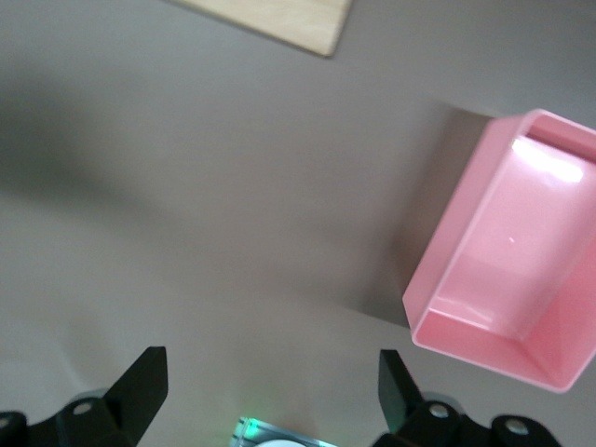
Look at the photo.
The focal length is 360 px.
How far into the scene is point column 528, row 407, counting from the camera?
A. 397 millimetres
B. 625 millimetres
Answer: B
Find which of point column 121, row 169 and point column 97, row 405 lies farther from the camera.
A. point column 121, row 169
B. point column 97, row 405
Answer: A
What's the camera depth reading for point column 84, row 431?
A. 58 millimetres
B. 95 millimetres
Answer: B
